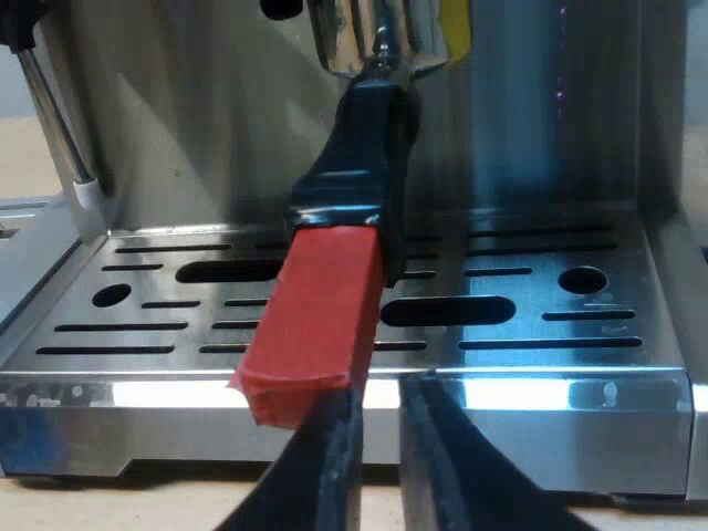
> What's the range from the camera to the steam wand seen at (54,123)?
The depth is 13.5 inches.
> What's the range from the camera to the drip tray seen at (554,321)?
The depth is 10.5 inches.
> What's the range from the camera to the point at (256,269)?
The depth is 13.4 inches.
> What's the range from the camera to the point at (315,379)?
The depth is 4.8 inches.
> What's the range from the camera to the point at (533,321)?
The depth is 10.6 inches.
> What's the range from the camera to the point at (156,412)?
The depth is 10.7 inches.
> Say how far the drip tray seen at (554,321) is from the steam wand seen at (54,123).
That's roughly 10.3 inches.
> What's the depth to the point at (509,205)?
13.3 inches, roughly.
